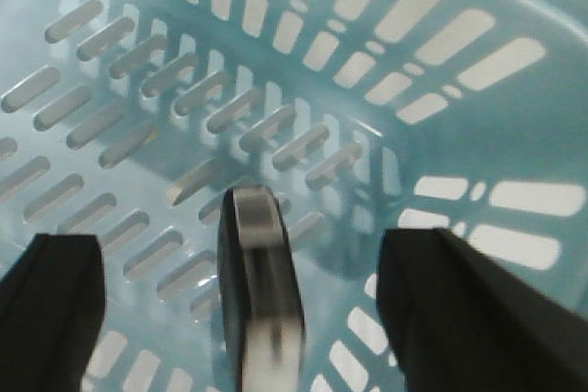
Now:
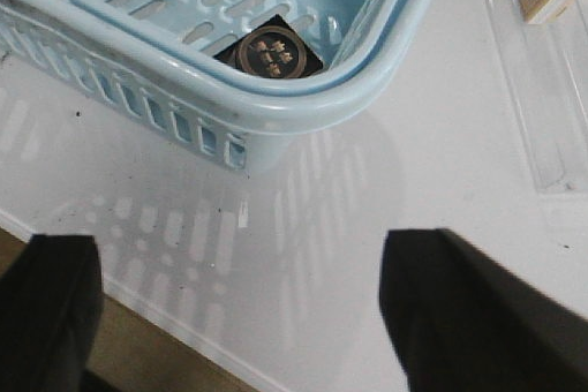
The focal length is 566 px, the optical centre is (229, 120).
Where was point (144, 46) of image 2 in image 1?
out of view
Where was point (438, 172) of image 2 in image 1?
hidden
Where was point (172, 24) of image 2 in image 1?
[165, 166]
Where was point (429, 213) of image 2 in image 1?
out of view
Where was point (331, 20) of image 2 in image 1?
[386, 152]
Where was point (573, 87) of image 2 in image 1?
out of view
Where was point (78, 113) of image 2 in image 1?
hidden
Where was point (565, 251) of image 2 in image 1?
out of view
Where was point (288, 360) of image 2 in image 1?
out of view
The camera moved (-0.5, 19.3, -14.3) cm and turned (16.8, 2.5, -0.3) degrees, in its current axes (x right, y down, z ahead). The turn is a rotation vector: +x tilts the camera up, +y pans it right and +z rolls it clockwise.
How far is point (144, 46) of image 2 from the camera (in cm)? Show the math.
Match in image 1: out of view, so can't triangulate
Depth ≈ 23.0 cm
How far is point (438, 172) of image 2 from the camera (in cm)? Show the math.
Match in image 1: hidden, so can't triangulate
Depth ≈ 41.5 cm
